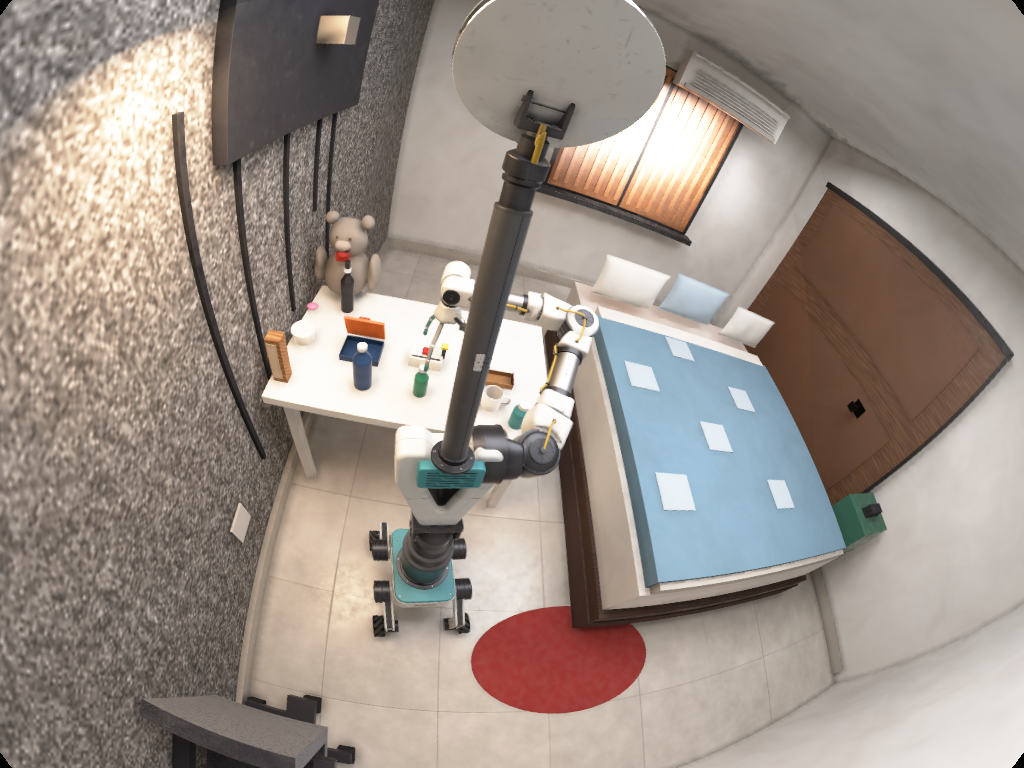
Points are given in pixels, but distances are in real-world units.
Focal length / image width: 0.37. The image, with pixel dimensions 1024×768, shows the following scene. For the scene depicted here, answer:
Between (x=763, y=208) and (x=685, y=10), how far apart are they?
7.047ft

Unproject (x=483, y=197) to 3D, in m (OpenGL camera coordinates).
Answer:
(-0.246, 1.607, -3.004)

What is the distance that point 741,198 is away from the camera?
2879 millimetres

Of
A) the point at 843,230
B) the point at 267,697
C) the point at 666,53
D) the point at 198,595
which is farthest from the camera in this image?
the point at 843,230

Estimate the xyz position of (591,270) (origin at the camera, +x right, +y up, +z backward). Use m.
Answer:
(0.781, 1.116, -3.571)

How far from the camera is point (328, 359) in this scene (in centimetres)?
136.0

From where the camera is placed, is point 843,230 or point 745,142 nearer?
point 843,230

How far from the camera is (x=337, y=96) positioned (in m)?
1.05

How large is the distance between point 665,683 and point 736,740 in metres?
0.71

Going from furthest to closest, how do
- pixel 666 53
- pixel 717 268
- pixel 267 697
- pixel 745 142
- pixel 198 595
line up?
pixel 717 268, pixel 745 142, pixel 666 53, pixel 267 697, pixel 198 595

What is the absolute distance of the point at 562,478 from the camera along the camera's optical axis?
212.9 centimetres

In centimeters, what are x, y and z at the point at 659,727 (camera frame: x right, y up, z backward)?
(74.9, -174.4, -126.4)

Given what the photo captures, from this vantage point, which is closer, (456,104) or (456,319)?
(456,319)

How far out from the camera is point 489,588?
1633mm

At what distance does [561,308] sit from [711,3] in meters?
2.15

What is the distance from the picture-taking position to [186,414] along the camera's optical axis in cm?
74.9

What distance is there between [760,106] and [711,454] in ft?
9.09

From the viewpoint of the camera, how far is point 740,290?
3.62 m

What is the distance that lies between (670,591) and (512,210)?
1.42 m

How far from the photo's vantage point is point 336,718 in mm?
1017

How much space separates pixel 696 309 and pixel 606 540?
1754 millimetres

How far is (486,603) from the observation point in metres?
1.58
